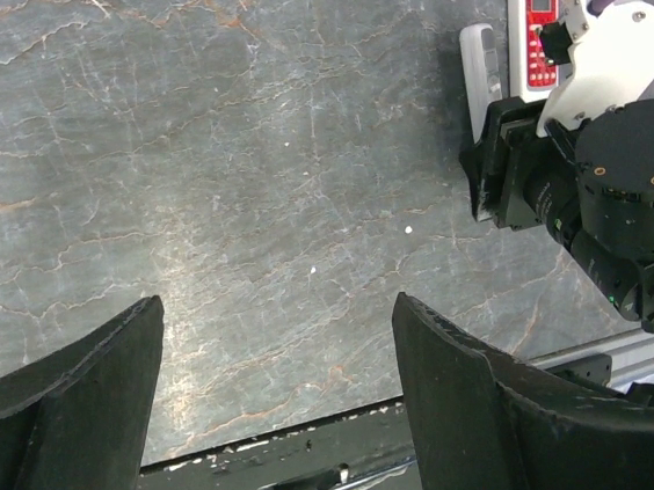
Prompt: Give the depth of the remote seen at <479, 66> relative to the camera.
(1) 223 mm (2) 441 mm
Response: 2

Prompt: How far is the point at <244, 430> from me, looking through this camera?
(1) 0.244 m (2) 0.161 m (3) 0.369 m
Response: 3

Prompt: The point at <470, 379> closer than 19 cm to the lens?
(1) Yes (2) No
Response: 1

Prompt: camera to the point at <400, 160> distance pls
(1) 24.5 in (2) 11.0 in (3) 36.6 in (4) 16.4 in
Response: 4

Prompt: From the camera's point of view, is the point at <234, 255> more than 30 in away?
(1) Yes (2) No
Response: 2

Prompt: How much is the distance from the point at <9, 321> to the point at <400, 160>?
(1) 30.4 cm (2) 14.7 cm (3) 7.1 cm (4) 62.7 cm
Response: 1

